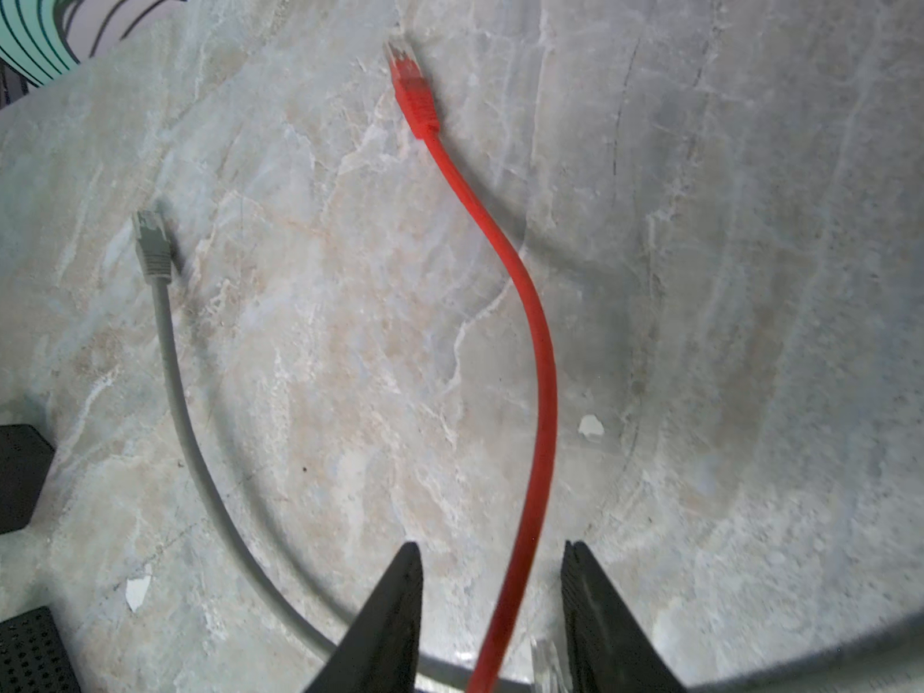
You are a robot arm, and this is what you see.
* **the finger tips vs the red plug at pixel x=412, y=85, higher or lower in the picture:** lower
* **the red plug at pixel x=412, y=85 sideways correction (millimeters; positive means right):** -31
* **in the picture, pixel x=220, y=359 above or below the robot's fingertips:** above
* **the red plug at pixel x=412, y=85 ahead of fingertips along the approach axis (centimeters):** 13.4
